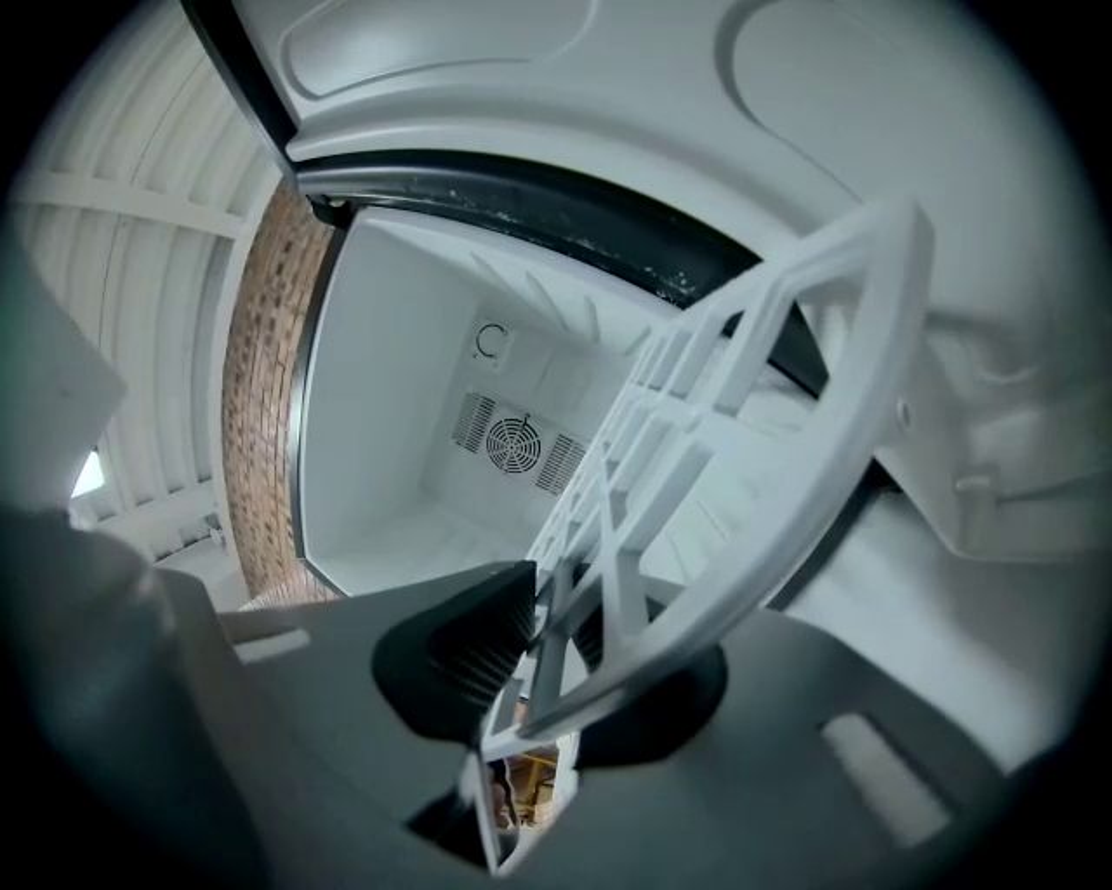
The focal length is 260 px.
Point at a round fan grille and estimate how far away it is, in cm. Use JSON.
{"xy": [511, 440], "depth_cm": 37.8}
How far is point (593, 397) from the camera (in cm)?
34.8
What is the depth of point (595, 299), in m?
0.14
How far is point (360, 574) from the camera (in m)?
0.26
